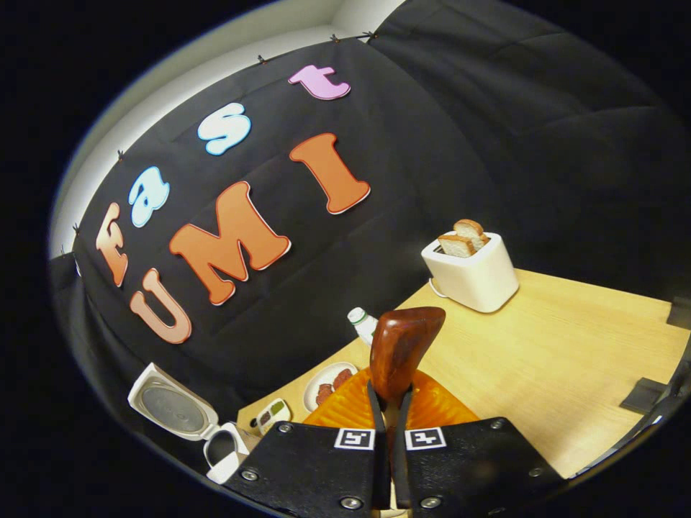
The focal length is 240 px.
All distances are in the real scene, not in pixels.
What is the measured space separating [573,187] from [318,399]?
100.4 centimetres

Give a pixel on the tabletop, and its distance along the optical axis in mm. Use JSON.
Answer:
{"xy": [558, 367], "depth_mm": 191}

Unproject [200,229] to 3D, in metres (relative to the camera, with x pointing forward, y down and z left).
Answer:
(0.641, -0.108, 0.485)

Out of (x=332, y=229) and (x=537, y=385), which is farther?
(x=332, y=229)

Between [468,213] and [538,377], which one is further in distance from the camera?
[468,213]

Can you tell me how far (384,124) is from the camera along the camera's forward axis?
0.674 metres

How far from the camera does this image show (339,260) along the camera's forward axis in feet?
2.420

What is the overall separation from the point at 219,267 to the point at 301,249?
0.290 metres

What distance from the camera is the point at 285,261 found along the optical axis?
71.2 cm

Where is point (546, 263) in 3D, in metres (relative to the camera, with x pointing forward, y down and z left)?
(0.623, 0.016, -0.755)

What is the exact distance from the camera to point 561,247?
0.532 meters

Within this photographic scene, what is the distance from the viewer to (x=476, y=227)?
1.241 feet

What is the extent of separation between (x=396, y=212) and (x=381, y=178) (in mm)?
139

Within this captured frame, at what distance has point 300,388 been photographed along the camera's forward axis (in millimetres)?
629

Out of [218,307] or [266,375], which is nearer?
[218,307]

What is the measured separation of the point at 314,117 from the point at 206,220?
0.520 meters

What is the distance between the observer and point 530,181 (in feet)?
1.699

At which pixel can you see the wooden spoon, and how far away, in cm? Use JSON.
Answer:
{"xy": [402, 349], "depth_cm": 8.3}

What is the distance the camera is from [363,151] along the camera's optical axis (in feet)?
2.258
